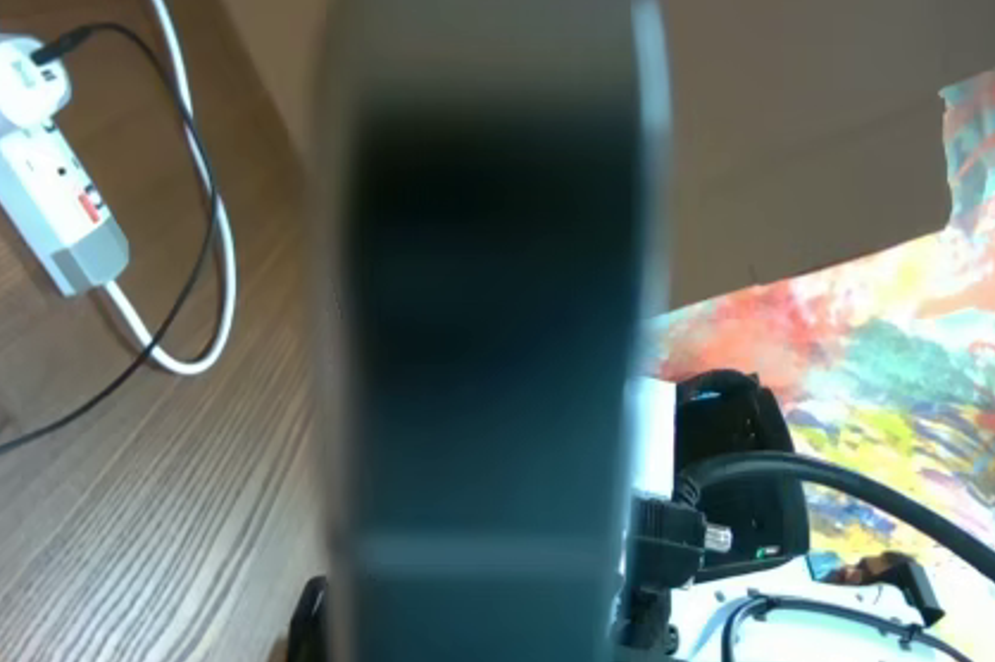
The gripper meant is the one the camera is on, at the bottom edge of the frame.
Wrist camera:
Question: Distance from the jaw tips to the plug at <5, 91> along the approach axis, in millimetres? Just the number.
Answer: 366

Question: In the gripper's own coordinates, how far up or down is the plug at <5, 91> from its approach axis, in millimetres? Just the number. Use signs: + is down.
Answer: -25

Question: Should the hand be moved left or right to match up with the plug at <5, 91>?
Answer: left

